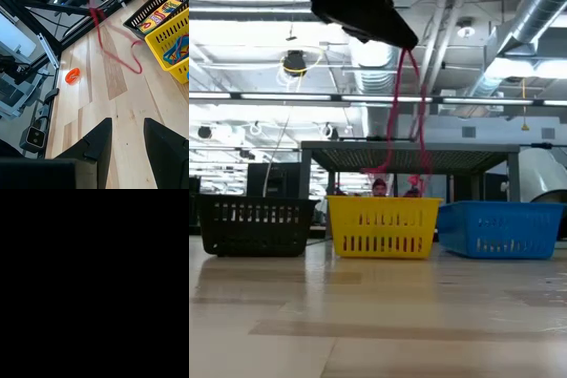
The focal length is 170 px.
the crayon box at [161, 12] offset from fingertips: 9.8 cm to the right, 9.6 cm up, 32.2 cm forward.
